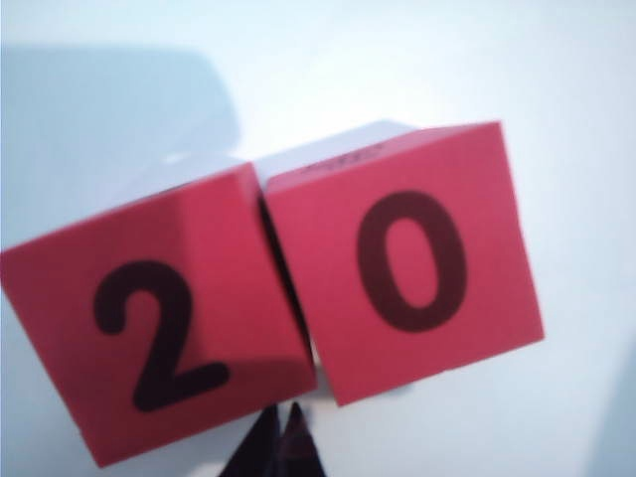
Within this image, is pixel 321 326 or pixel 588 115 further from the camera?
pixel 588 115

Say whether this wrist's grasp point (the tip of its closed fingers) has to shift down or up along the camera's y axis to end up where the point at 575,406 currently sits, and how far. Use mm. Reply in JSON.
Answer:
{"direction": "down", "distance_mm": 24}

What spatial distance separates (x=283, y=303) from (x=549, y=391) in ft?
0.40

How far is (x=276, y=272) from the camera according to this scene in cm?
9.8

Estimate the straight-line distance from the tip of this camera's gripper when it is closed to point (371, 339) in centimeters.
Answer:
2.5

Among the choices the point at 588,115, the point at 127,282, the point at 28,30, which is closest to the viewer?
the point at 127,282

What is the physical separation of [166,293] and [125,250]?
12 mm

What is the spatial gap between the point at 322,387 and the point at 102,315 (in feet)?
0.28

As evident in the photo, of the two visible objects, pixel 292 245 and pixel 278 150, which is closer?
pixel 292 245

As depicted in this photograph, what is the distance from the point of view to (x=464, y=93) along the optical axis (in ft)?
0.46

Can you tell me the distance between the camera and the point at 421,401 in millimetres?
161

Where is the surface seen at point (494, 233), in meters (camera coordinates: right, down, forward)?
(0.036, -0.001, 0.097)

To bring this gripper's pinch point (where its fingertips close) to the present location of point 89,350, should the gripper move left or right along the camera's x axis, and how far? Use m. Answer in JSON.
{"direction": "left", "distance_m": 0.039}

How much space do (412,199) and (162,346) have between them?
6.1 centimetres

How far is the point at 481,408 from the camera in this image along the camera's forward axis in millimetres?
164

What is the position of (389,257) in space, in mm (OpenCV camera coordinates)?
(13, 4, 96)

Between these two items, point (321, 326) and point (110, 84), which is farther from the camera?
point (110, 84)

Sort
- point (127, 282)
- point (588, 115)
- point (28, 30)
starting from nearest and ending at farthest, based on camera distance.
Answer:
point (127, 282), point (28, 30), point (588, 115)

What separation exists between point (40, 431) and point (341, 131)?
0.14 m

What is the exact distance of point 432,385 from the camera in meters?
0.16

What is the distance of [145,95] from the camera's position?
0.13m

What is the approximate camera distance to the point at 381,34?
13.4cm

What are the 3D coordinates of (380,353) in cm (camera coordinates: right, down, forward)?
(1.2, 2.5, 10.0)

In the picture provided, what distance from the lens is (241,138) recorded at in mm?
136

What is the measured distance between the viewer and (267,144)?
137 millimetres

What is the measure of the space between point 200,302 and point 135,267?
1.4 cm

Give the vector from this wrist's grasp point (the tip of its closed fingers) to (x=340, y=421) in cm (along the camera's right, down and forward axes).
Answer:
(1.4, 2.6, 6.4)
